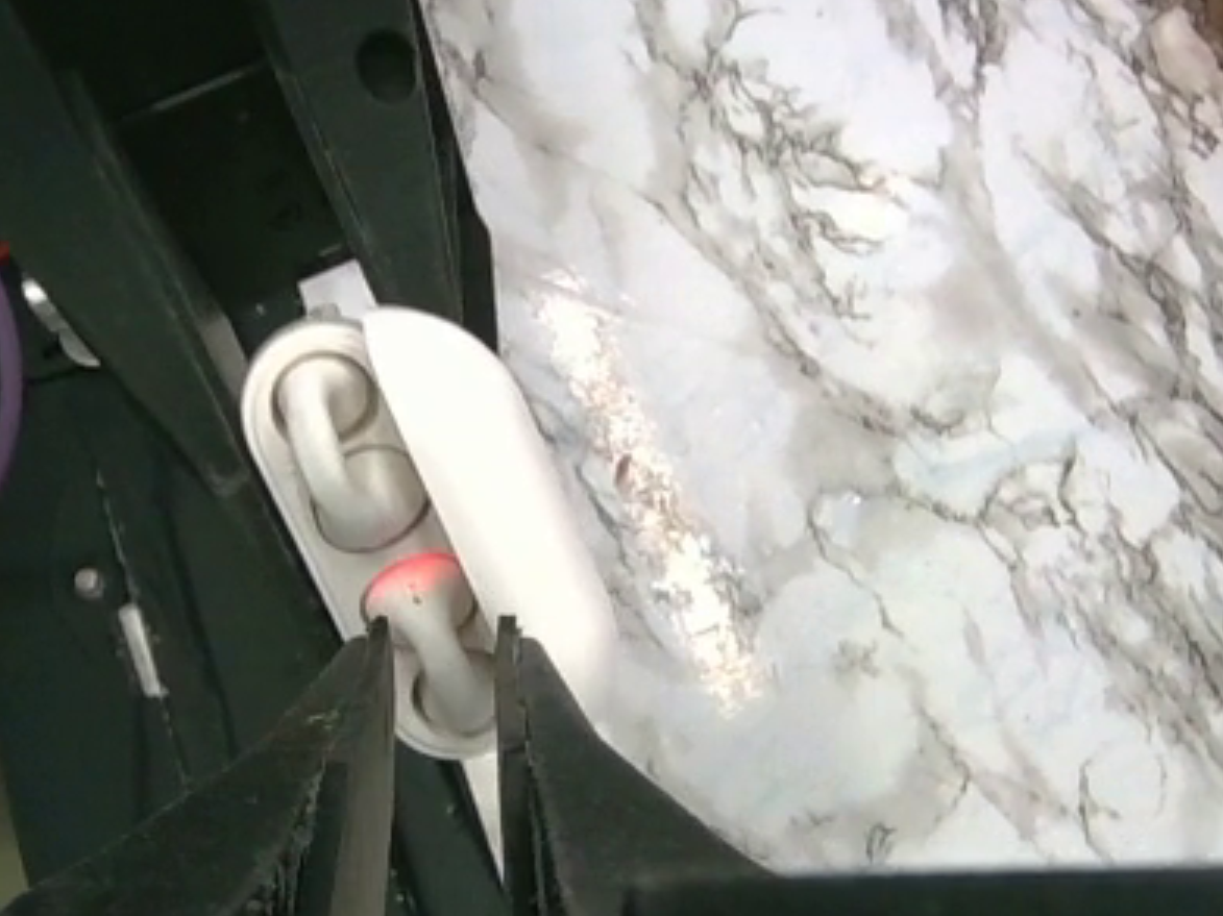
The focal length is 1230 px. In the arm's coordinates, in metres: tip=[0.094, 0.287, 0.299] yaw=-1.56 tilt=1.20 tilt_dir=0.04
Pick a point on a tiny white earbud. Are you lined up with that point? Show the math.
Tiny white earbud: pixel (417, 592)
Where the gripper would land, going straight down: (457, 687)
Gap right in the image ~ -0.005 m
Gap up in the image ~ 0.012 m
Image right, in the arm's axes = (cos(yaw), sin(yaw)) = (cos(-1.56), sin(-1.56)) = (0.011, -1.000)
Image up, in the arm's axes = (-sin(yaw), cos(yaw)) = (1.000, 0.011)
Move = gap right * image right + gap up * image up = -0.005 * (0.011, -1.000) + 0.012 * (1.000, 0.011) = (0.012, 0.005) m
Goal = tip + move = (0.094, 0.287) + (0.012, 0.005) = (0.106, 0.292) m
Distance to move = sqrt(0.012**2 + 0.005**2) = 0.013 m
Lined up (within 0.02 m)? 0.013 < 0.02, so yes
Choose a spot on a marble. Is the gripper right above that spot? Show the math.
Marble: pixel (996, 320)
Where the gripper would land, going straight down: (457, 687)
Gap right in the image ~ 0.178 m
Gap up in the image ~ 0.181 m
Image right, in the arm's axes = (cos(yaw), sin(yaw)) = (cos(-1.56), sin(-1.56)) = (0.011, -1.000)
Image up, in the arm's axes = (-sin(yaw), cos(yaw)) = (1.000, 0.011)
Move = gap right * image right + gap up * image up = 0.178 * (0.011, -1.000) + 0.181 * (1.000, 0.011) = (0.183, -0.176) m
Goal = tip + move = (0.094, 0.287) + (0.183, -0.176) = (0.277, 0.111) m
Distance to move = sqrt(0.183**2 + (-0.176)**2) = 0.254 m
Lined up (within 0.02 m)? 0.254 >= 0.02, so no
